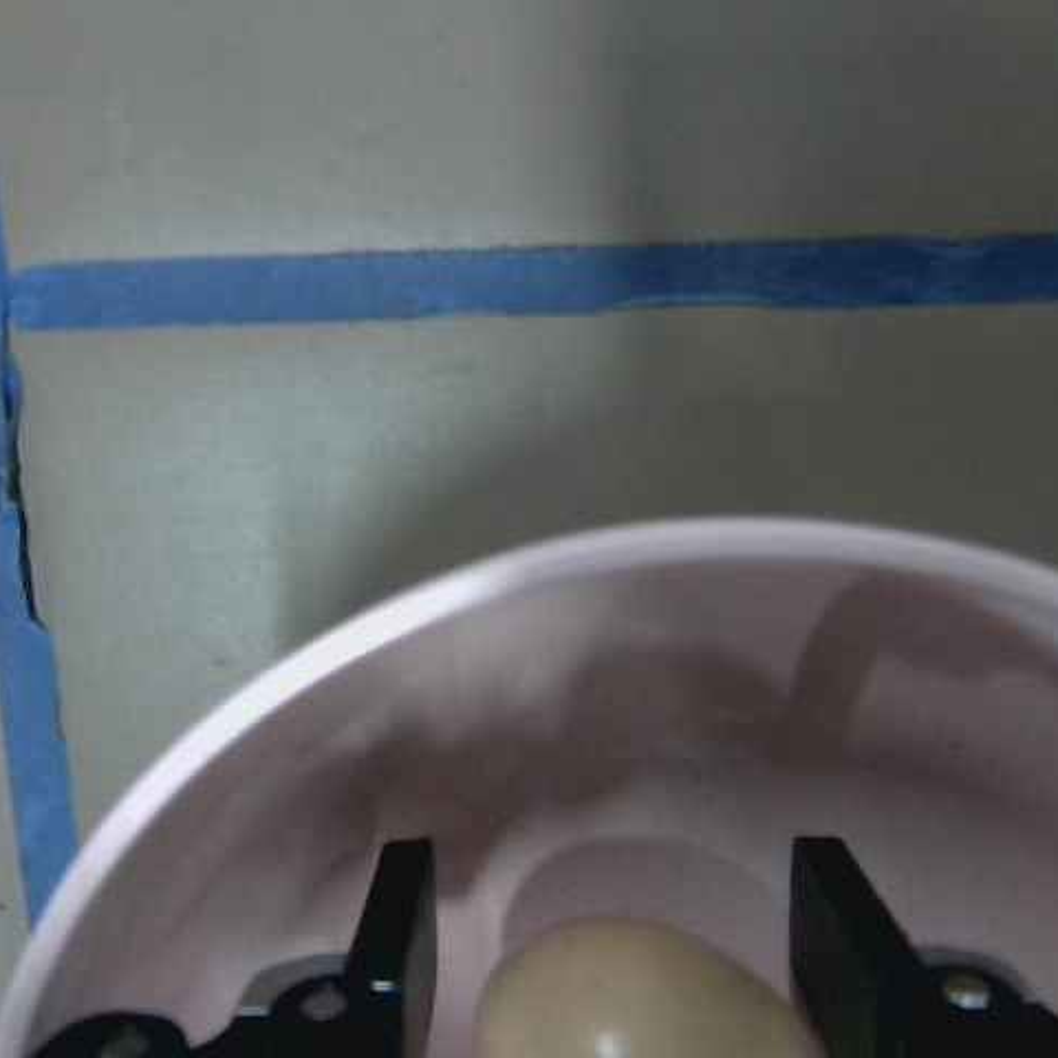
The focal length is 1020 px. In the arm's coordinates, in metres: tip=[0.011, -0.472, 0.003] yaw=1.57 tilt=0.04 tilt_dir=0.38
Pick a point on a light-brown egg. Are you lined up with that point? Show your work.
Light-brown egg: at (635, 1003)
Spot straight below the gripper: (609, 899)
Offset right in the picture ≈ 0.003 m
Offset up in the picture ≈ -0.008 m
Picture right, in the arm's axes = (cos(yaw), sin(yaw)) = (cos(1.57), sin(1.57)) = (0.001, 1.000)
Picture up, in the arm's axes = (-sin(yaw), cos(yaw)) = (-1.000, 0.001)
Move = offset right × picture right + offset up × picture up = 0.003 × (0.001, 1.000) + (-0.008) × (-1.000, 0.001) = (0.008, 0.003) m
New position = tip + move = (0.011, -0.472) + (0.008, 0.003) = (0.019, -0.469) m
Distance to move = √(0.008² + 0.003²) = 0.009 m
Lined up (within 0.02 m)? 0.009 < 0.02, so yes
